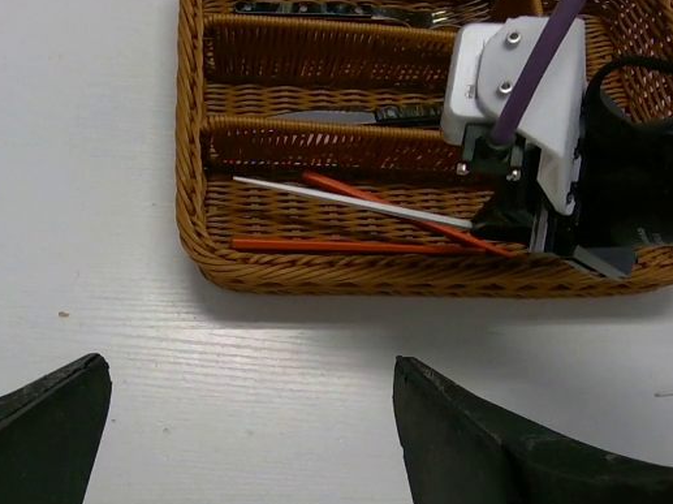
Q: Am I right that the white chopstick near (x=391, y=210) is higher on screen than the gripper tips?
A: Yes.
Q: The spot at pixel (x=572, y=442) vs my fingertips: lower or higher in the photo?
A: In the photo, the spot at pixel (x=572, y=442) appears lower than the fingertips.
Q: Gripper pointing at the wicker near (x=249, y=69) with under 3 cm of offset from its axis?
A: no
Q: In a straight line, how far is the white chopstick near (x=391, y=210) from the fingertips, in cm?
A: It measures 26.0 cm.
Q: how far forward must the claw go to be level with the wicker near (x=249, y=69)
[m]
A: I'd say 0.312 m.
